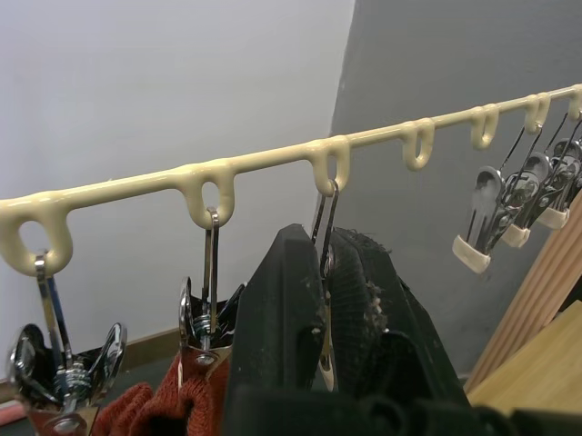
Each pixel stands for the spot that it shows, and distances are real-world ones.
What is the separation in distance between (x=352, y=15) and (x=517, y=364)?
76.1 centimetres

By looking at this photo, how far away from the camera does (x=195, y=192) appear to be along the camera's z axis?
10.0cm

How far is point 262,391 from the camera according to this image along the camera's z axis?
56 millimetres

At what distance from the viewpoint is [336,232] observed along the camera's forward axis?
0.311 ft

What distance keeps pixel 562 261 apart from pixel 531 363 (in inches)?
7.24

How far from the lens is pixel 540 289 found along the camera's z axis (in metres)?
0.472

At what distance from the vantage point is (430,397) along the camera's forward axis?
2.32 inches

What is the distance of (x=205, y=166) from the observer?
0.101 metres

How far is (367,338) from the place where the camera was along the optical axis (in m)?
0.064

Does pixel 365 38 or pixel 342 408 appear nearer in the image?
pixel 342 408

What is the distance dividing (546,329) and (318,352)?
0.456 m

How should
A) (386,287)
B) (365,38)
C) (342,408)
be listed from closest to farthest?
(342,408), (386,287), (365,38)

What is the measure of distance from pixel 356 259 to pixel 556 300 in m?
0.498

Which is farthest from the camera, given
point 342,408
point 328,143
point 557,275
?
point 557,275

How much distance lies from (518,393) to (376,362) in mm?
368

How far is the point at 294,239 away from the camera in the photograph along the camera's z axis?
0.086 metres

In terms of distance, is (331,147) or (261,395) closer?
(261,395)

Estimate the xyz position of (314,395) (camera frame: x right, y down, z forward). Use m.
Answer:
(0.003, 0.026, 0.054)

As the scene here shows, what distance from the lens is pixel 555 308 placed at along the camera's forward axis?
0.442 m

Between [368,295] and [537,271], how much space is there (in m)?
0.538

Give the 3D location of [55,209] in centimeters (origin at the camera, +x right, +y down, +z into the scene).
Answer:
(-6.0, -0.2, 9.0)

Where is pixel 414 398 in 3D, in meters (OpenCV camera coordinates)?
(0.021, 0.031, 0.062)

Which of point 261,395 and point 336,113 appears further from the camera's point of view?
point 336,113
